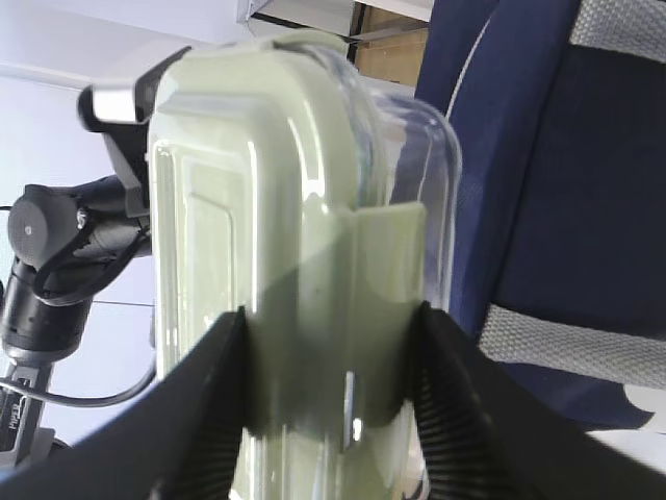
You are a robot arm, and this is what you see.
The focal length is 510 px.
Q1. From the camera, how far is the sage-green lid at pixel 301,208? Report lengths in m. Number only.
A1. 0.098

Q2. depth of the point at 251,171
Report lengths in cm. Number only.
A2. 10.0

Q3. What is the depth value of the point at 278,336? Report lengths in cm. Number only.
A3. 10.3

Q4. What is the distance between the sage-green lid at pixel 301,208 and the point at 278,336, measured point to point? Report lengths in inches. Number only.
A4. 1.0

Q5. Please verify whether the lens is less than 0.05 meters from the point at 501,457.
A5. No

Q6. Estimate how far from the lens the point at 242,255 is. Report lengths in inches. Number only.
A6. 4.2

